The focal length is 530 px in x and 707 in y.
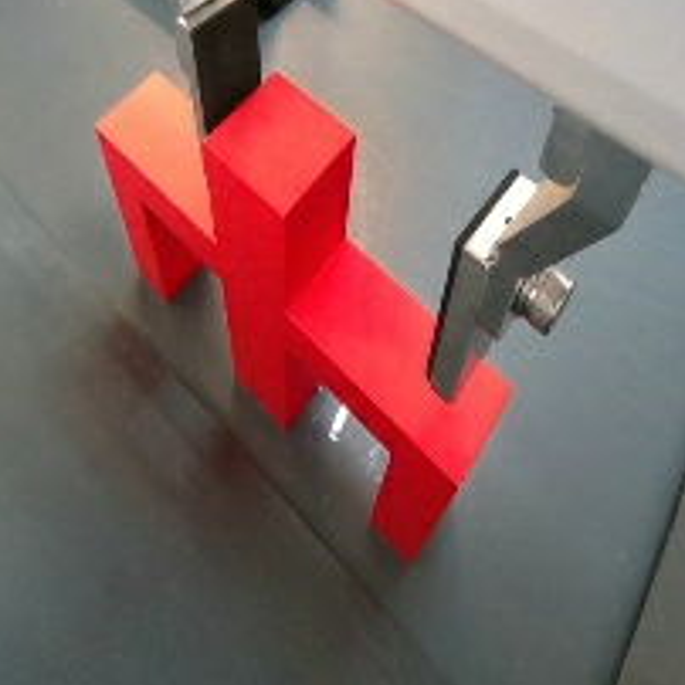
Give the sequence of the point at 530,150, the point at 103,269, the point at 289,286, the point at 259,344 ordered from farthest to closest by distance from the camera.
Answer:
the point at 530,150, the point at 103,269, the point at 259,344, the point at 289,286

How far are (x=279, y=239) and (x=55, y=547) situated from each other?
8.2 centimetres

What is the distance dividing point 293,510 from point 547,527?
3.97 inches

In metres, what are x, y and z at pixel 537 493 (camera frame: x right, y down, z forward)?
(0.078, 0.046, 0.218)

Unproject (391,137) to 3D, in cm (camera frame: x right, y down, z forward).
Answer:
(2.6, -8.3, 29.0)

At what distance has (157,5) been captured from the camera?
0.320m

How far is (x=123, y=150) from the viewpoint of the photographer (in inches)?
7.16

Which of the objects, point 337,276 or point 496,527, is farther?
point 496,527

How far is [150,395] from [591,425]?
182 millimetres

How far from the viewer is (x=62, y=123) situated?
0.909ft

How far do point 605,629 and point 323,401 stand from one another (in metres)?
0.124

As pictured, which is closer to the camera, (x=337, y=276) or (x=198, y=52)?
(x=198, y=52)

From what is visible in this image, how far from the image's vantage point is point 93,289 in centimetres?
22.4

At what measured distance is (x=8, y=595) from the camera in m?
0.111

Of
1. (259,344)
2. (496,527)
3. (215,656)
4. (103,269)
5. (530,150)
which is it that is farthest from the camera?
(530,150)

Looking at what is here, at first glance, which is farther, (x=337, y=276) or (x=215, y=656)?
(x=337, y=276)

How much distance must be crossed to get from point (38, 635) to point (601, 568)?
194 millimetres

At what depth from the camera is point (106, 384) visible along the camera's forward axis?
183mm

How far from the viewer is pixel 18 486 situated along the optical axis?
132mm

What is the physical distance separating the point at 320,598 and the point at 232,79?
12.4cm

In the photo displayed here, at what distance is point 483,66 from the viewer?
0.318m

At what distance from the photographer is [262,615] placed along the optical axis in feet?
0.487

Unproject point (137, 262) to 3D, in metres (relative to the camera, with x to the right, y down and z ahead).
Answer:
(-0.095, -0.028, 0.239)
